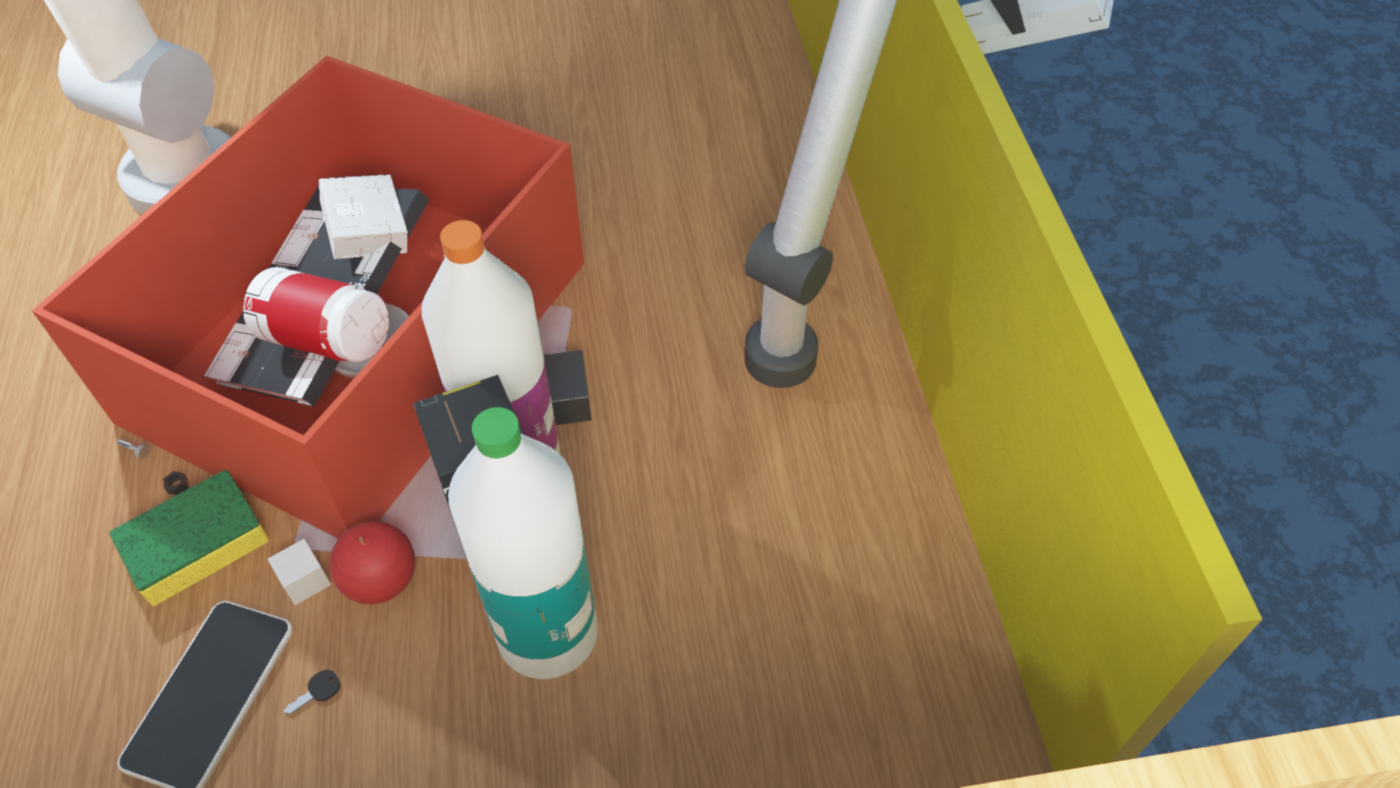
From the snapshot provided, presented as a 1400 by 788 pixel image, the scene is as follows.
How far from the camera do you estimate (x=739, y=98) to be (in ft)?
4.63

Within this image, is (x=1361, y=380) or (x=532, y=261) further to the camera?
(x=1361, y=380)

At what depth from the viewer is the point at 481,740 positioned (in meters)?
0.93

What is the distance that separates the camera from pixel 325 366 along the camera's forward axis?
1053 mm

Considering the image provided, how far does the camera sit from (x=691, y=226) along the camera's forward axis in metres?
1.28

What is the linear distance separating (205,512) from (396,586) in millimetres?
199

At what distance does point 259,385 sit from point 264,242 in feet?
0.67

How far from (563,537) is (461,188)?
0.57 m

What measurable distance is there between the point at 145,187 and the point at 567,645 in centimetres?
75.6

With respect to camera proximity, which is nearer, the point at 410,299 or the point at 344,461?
the point at 344,461

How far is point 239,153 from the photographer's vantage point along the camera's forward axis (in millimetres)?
1123

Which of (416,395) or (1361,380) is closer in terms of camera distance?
(416,395)

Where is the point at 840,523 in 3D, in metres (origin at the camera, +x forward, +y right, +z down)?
(1.050, 0.130, 0.120)

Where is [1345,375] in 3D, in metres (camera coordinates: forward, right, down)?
(2.260, 1.289, -0.037)

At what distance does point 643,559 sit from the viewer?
102.7cm

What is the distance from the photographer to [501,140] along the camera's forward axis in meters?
1.15

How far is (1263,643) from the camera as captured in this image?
6.296 ft

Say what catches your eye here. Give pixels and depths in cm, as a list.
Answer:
- bolt (138,449): 108.3 cm
- jar (316,315): 100.1 cm
